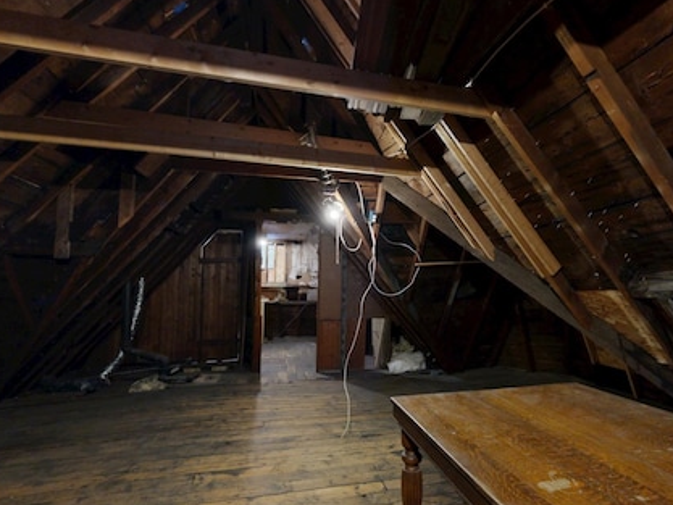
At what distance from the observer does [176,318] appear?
6249 mm

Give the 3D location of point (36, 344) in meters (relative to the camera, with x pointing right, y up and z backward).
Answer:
(-2.84, -0.90, -4.17)

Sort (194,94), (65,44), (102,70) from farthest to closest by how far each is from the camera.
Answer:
(194,94), (102,70), (65,44)

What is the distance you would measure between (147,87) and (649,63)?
3099 millimetres

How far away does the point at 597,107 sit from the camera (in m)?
1.43

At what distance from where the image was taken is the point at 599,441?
3.82 ft

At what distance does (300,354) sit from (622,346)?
17.4 ft

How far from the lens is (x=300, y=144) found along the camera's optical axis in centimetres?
309

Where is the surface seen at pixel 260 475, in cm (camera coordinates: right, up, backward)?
(-47, -147, -259)

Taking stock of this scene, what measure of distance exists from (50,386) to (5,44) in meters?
4.48

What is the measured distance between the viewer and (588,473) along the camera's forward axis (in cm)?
97

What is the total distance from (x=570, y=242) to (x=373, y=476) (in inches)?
77.3

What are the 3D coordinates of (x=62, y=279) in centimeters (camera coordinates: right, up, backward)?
(-245, -26, -392)

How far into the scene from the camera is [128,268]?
4.99 meters

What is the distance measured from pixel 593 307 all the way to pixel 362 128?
2.39m

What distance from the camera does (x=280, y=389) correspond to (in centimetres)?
463

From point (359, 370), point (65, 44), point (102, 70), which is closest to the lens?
point (65, 44)

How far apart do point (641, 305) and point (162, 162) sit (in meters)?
3.77

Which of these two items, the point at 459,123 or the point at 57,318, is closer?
the point at 459,123

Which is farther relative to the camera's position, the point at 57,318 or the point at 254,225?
the point at 254,225

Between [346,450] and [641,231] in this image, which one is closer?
[641,231]

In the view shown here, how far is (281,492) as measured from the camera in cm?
235

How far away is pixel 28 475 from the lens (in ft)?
9.13
